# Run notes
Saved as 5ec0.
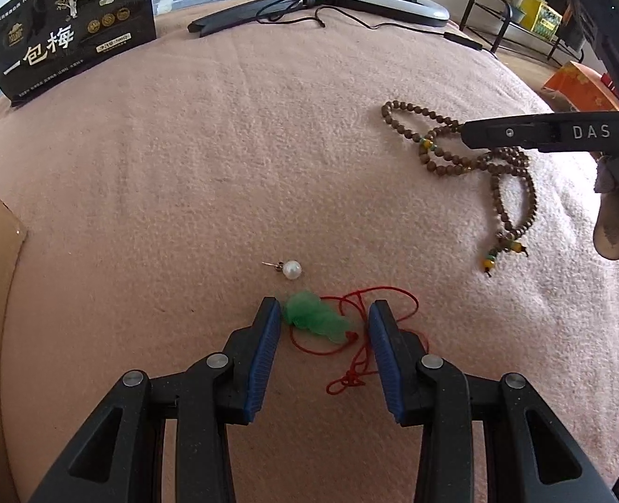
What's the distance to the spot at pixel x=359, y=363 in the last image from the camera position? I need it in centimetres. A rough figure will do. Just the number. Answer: 12
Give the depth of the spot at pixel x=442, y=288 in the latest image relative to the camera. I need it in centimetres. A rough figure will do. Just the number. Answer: 13
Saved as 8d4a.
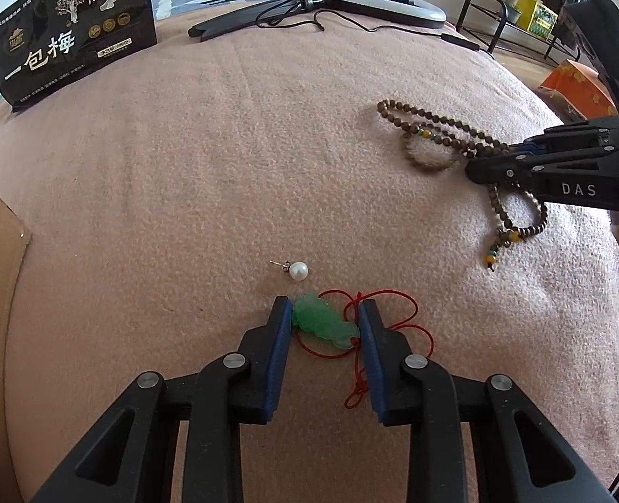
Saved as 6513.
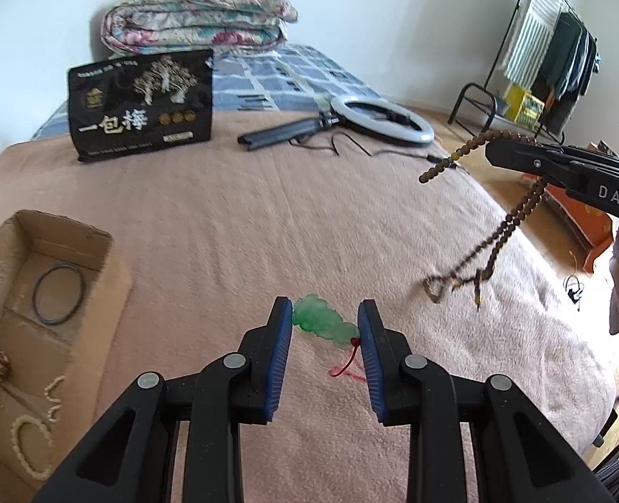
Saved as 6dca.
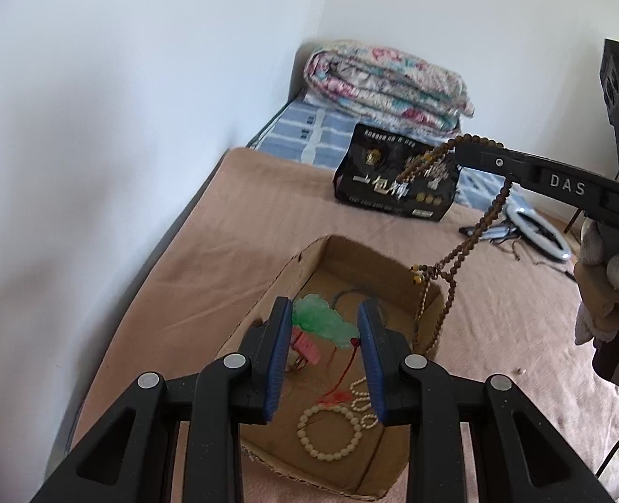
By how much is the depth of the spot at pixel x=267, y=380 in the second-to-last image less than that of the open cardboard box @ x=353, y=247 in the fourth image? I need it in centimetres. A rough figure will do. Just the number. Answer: 28
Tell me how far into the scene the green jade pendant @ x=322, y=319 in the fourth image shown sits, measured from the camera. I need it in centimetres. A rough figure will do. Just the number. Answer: 12
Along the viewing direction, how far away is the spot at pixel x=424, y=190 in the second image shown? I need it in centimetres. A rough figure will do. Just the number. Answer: 16
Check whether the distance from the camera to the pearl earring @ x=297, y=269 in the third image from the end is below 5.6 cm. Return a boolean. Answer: False
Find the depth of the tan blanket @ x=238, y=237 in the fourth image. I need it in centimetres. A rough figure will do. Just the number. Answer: 40
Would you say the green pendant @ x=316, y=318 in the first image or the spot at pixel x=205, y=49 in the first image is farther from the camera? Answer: spot at pixel x=205, y=49 in the first image
